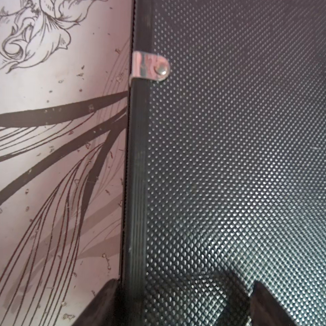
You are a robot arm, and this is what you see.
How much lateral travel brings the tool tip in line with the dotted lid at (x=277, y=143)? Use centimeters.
5 centimetres to the right
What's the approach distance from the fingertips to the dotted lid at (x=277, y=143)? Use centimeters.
4 centimetres
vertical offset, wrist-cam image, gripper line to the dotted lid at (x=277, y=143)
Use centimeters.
5 centimetres up
